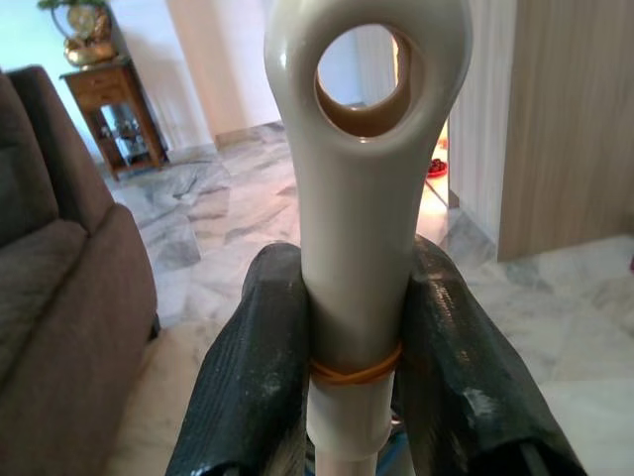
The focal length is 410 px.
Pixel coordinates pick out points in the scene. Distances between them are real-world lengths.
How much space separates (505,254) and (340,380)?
4.394ft

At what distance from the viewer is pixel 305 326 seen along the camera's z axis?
0.222ft

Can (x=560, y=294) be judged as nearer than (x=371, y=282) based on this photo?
No

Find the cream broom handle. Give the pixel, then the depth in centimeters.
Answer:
[363, 197], 6.2 centimeters

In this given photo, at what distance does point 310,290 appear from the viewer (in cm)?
7.5

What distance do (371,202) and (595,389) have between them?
1072 millimetres

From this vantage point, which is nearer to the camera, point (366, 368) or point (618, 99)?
point (366, 368)

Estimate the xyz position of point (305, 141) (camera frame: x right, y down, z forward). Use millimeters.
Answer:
(-2, -15, 60)

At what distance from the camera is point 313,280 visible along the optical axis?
0.073m

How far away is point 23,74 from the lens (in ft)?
2.951

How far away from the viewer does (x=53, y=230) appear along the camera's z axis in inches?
34.46

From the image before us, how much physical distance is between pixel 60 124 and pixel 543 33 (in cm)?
113.8

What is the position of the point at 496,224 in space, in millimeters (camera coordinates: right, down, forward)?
(548, -46, 1241)

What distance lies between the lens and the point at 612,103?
103.8cm

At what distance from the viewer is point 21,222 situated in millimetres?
851

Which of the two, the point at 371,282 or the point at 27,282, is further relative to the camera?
the point at 27,282

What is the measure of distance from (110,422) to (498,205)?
1173mm

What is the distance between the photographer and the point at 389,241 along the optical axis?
67 millimetres
